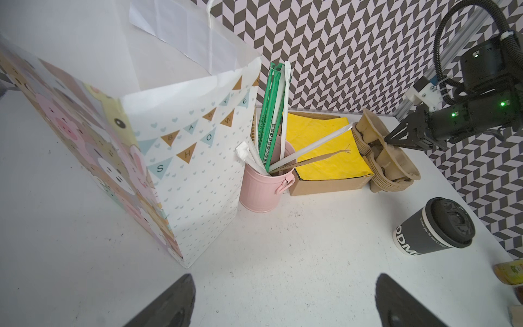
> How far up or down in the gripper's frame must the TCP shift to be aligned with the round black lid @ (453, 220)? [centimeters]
down 11.8 cm
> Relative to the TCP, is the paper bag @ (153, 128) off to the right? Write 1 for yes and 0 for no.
0
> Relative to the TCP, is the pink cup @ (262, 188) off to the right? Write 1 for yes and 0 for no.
0
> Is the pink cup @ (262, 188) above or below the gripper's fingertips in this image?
above
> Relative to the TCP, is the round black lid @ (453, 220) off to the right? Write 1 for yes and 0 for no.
1
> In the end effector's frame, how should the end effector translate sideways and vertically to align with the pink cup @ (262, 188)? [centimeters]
left 2.9 cm, then down 6.8 cm
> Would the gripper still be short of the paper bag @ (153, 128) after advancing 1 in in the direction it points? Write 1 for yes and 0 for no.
1
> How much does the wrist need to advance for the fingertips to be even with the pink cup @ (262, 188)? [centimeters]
21.4 cm
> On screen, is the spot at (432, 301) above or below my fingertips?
below
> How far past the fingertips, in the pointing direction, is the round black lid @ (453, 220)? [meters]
0.196 m
